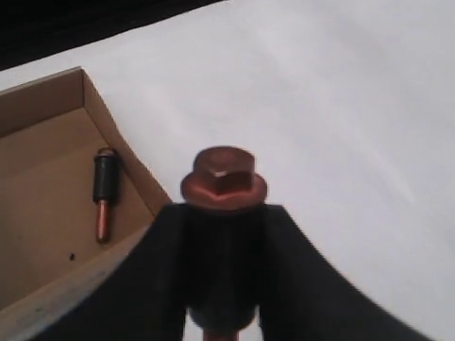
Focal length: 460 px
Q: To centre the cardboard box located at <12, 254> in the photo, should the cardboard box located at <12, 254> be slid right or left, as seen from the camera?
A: right
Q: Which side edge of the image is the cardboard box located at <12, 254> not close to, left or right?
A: right
